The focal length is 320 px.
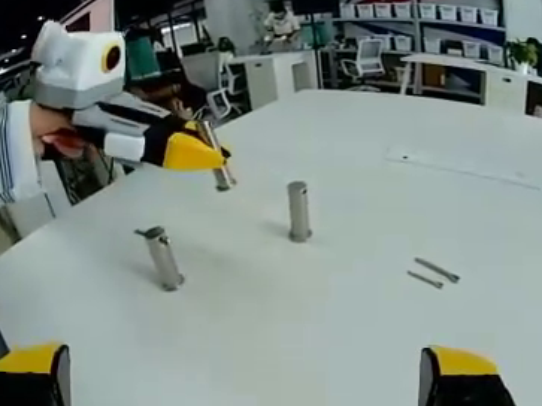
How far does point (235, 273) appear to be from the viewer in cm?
31.2

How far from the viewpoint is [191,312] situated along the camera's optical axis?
26.8 centimetres

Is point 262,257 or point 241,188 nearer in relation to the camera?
point 262,257

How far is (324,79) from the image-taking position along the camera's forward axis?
4458mm

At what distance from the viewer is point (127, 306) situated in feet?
0.911

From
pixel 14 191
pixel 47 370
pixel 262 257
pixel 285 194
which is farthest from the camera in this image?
pixel 285 194

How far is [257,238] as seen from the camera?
1.191ft

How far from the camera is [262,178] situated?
1.647ft

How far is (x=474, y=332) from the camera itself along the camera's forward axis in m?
0.209

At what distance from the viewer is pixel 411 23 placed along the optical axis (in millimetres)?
4001

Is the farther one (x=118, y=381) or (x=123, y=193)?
(x=123, y=193)

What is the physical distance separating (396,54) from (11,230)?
5.399 meters

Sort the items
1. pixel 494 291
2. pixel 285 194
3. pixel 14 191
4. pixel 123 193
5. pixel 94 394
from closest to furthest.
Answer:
1. pixel 94 394
2. pixel 14 191
3. pixel 494 291
4. pixel 285 194
5. pixel 123 193

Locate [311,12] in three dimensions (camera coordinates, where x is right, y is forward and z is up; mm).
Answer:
(559, 3346, 2311)

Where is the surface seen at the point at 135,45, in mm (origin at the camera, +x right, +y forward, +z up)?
(-790, 1616, 969)

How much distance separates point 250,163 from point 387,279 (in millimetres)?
353

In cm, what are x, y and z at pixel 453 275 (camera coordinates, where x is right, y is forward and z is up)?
(18.0, 26.7, -6.8)

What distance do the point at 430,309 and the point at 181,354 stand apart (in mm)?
215

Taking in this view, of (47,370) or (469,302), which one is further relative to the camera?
(469,302)

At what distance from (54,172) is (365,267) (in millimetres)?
1967

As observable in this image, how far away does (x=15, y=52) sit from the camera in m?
3.476

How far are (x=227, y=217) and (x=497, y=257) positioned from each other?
1.105 feet

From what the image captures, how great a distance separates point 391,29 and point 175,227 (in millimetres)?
5171
